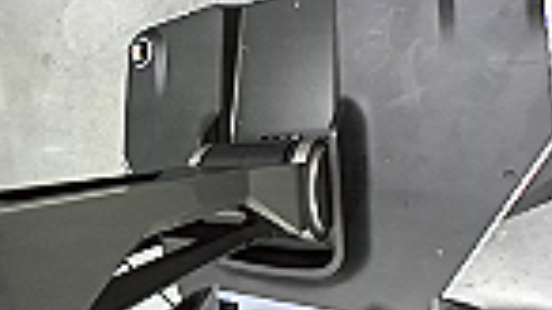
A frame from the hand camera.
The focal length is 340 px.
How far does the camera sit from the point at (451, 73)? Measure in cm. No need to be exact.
38 cm.
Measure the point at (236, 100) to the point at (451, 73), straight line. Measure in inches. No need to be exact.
13 in.
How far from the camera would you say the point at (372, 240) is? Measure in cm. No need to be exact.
40 cm.
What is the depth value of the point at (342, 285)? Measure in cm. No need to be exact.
41 cm.
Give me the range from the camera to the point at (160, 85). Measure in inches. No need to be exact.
24 in.
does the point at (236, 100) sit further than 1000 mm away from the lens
No.
